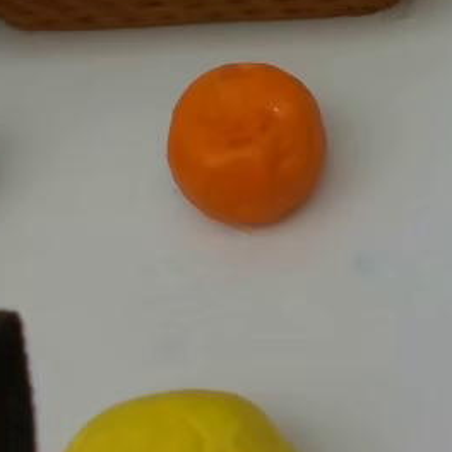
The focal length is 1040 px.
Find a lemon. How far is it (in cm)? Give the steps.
Position in the image: (177, 451)
Edges: (71, 443), (288, 443)
Size in the image = 288 − 71 = 217 px
Physical size ≈ 7.4 cm
Distance = focal length × physical size / size in the image = 1040 × 7.4 / 217 = 35.5 cm
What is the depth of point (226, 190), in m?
0.445
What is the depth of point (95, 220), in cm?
48.7
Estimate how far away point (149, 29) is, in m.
0.573
